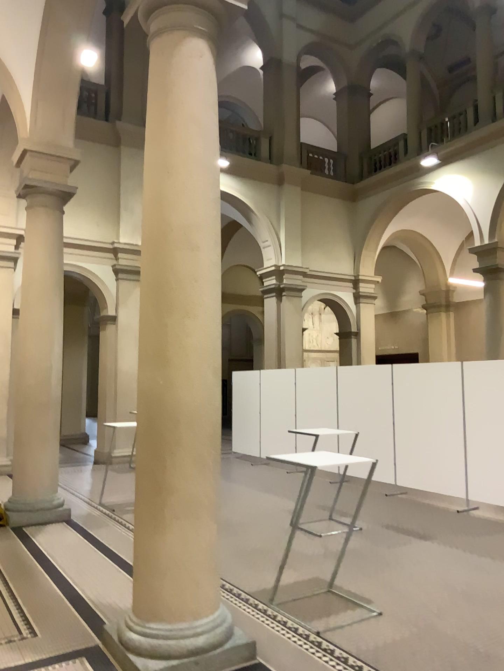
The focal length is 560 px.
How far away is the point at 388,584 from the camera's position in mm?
4480

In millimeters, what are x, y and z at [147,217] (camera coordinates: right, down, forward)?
(-661, -705, 3547)

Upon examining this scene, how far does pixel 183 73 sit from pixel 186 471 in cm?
250

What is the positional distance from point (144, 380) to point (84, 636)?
175cm

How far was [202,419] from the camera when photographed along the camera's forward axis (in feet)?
11.0

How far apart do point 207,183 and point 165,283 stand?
0.68m

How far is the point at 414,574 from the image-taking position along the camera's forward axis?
4691 millimetres

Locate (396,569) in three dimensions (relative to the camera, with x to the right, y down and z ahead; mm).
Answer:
(1258, 2083, 4824)

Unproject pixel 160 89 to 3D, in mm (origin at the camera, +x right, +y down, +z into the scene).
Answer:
(-596, -1572, 3662)

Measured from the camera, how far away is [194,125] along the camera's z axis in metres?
3.52

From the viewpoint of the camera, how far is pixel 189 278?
3410 mm

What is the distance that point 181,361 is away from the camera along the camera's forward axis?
3.36 metres

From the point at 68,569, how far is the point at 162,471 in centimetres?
228

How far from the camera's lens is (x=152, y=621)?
3293 millimetres

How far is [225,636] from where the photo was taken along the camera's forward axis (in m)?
3.27

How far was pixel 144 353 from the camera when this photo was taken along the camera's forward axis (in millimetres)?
3475

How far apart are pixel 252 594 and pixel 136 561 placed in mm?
1336
